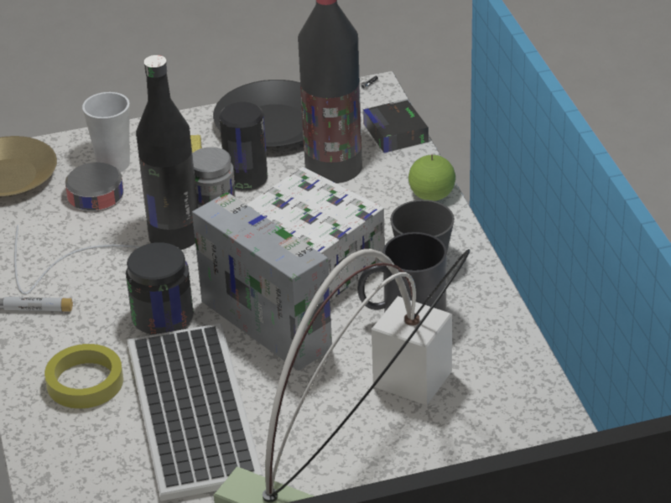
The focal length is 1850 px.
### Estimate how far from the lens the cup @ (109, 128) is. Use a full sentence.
Measured from the camera, the cup @ (109, 128) is 2.77 m away.

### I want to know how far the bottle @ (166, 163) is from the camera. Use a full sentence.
The photo places the bottle @ (166, 163) at a depth of 2.58 m.

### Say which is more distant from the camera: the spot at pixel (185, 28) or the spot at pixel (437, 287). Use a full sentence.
Ranking the spot at pixel (185, 28) and the spot at pixel (437, 287) by depth, the farther comes out as the spot at pixel (185, 28).

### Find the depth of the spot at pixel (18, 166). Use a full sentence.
The spot at pixel (18, 166) sits 2.85 m from the camera.

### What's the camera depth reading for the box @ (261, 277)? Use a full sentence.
The camera depth at the box @ (261, 277) is 2.43 m.

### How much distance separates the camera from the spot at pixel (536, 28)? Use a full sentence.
Measured from the camera, the spot at pixel (536, 28) is 4.62 m away.

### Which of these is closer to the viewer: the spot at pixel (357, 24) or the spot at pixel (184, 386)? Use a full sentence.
Looking at the spot at pixel (357, 24) and the spot at pixel (184, 386), what sits nearer the lens is the spot at pixel (184, 386).

